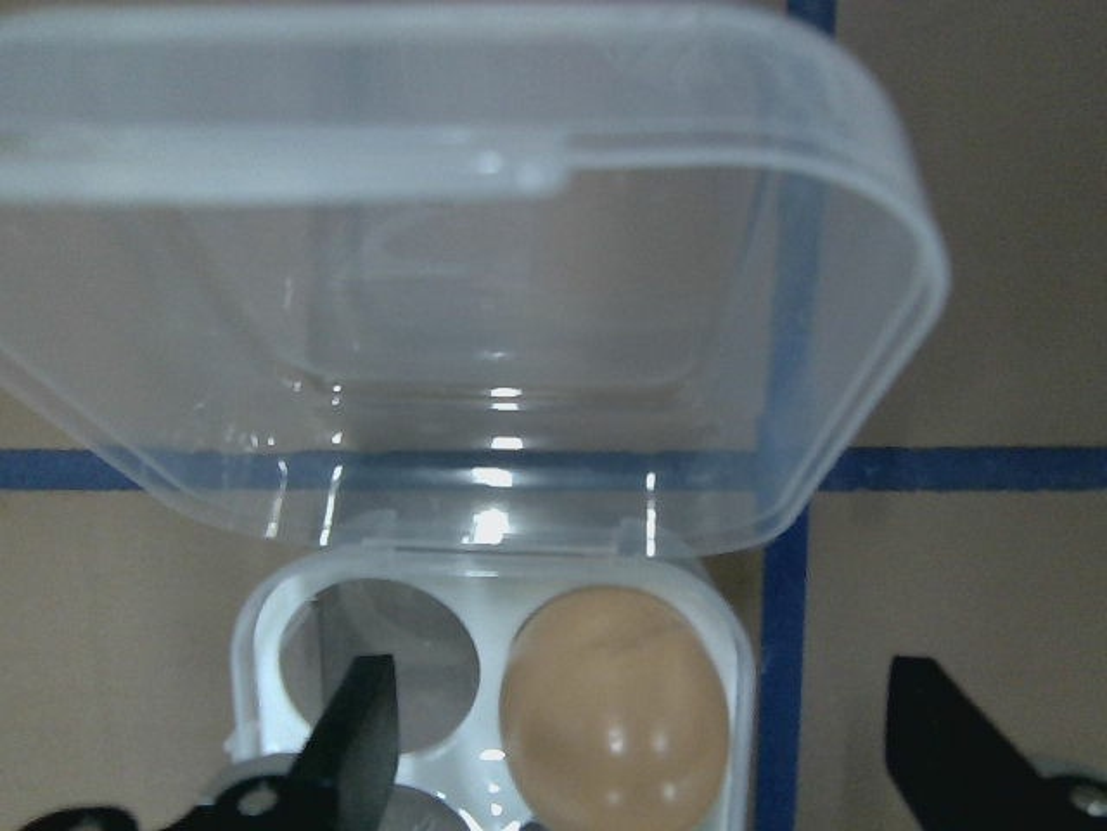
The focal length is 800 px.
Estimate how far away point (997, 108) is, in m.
0.163
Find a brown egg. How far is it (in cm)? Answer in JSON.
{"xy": [613, 700], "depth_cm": 12.9}
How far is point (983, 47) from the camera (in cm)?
16.1
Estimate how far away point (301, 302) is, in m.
0.176
